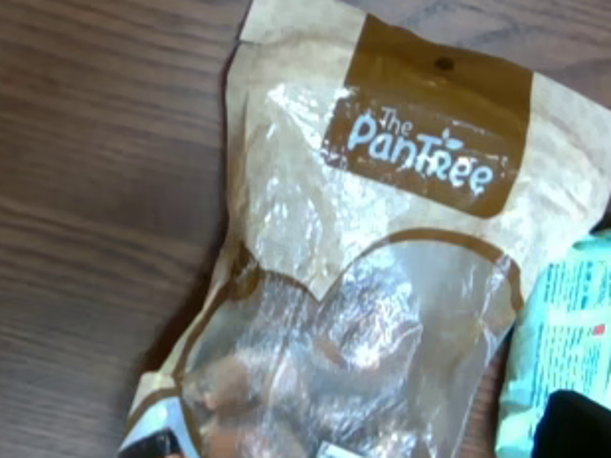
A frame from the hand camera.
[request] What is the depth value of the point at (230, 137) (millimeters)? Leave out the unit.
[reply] 245
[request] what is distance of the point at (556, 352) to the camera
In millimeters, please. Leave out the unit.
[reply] 278
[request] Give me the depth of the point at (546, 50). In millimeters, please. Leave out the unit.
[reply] 275
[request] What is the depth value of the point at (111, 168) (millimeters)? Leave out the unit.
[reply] 252
